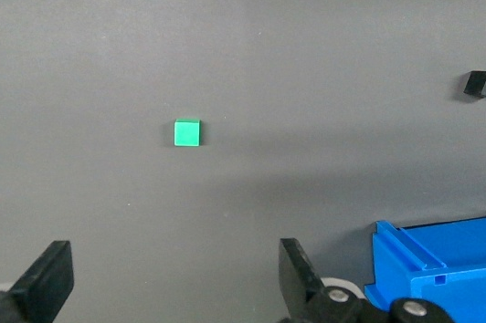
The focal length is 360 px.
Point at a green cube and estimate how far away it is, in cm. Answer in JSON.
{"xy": [188, 133], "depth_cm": 54.3}
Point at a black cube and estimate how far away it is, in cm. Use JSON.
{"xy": [475, 84], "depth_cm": 52.8}
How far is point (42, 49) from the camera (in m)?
0.540
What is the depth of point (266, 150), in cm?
56.3
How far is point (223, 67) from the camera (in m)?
0.540
